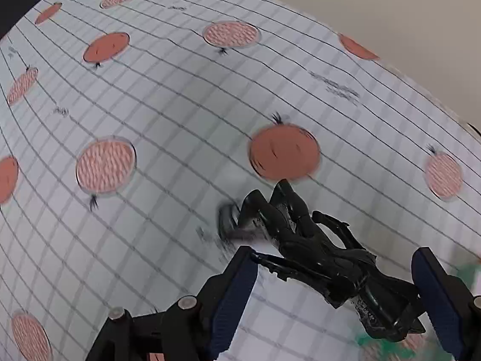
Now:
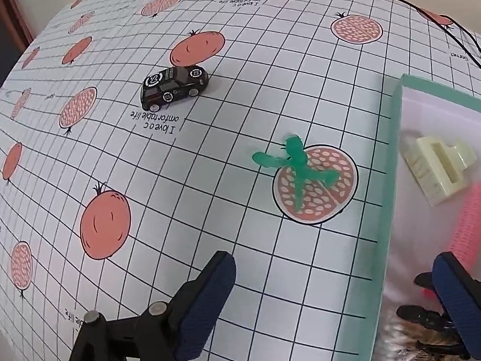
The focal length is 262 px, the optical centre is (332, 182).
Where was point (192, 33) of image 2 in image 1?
[278, 119]
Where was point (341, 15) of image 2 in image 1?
[433, 151]
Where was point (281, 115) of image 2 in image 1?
hidden
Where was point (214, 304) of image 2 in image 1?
on the gripper
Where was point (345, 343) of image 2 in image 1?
out of view
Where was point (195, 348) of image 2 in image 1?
on the gripper
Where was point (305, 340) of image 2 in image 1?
out of view
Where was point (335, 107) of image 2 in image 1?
hidden
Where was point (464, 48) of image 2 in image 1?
out of view
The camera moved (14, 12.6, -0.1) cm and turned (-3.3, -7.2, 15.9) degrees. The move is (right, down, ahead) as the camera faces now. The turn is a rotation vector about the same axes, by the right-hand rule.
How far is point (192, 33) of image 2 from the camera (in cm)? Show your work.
In image 1: (278, 119)
Lens distortion: too large to triangulate
Estimated depth ~ 26.1 cm
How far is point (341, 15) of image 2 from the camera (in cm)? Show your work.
In image 1: (433, 151)
Lens distortion: too large to triangulate
Estimated depth ~ 30.1 cm
